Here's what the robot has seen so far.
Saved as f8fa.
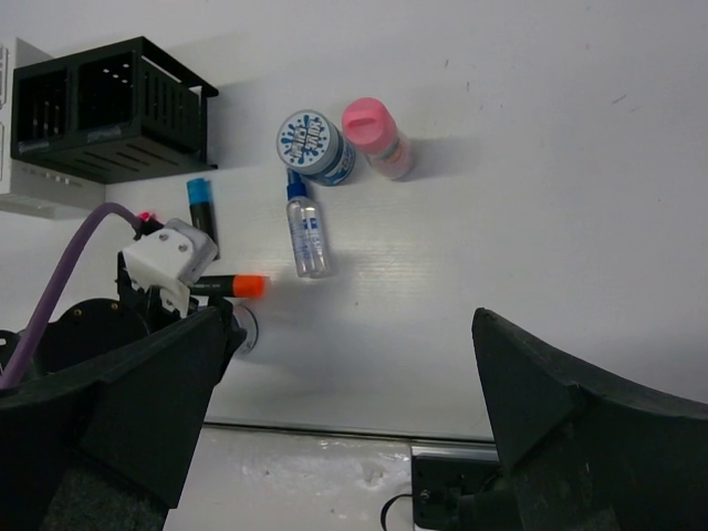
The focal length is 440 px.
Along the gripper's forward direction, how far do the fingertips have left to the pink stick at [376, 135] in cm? Approximately 23.4 centimetres.
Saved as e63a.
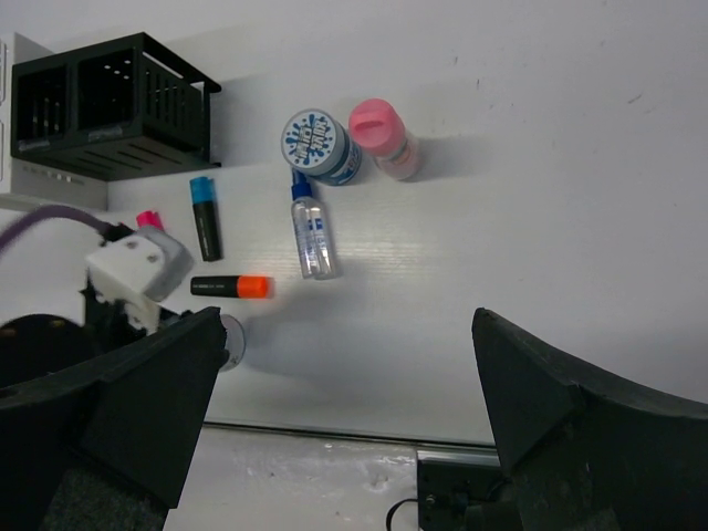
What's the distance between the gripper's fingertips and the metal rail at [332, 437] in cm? Approximately 37.9 centimetres.
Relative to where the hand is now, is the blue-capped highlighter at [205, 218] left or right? Left.
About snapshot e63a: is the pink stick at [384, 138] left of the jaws No.
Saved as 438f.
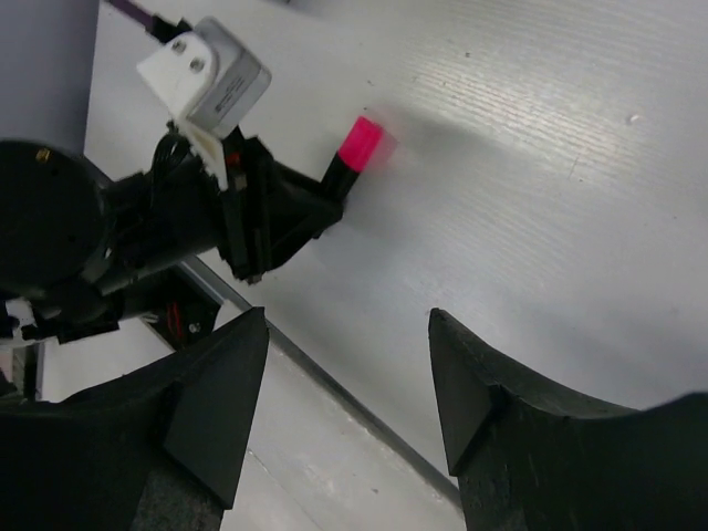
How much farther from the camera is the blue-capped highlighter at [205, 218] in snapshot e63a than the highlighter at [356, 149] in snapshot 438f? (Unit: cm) 21.5 centimetres.
